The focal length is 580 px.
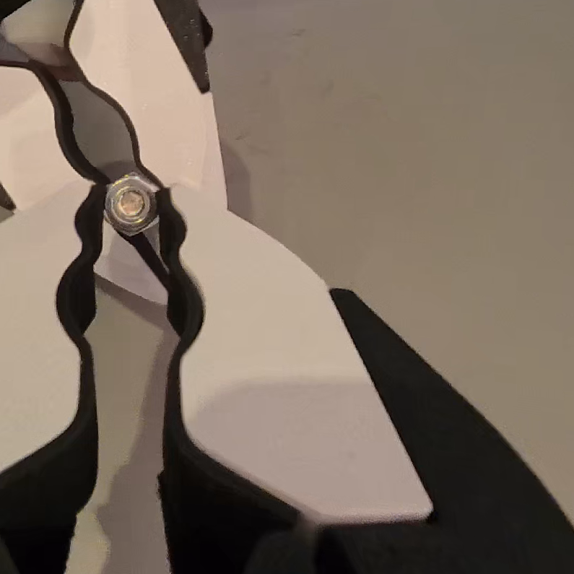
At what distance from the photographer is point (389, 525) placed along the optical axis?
0.227 feet

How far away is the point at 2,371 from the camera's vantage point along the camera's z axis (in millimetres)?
72

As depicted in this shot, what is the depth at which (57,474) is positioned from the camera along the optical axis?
0.07 metres

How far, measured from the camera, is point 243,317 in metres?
0.09

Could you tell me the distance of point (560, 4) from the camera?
0.35m

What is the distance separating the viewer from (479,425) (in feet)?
0.27

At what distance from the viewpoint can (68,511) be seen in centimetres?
7.3
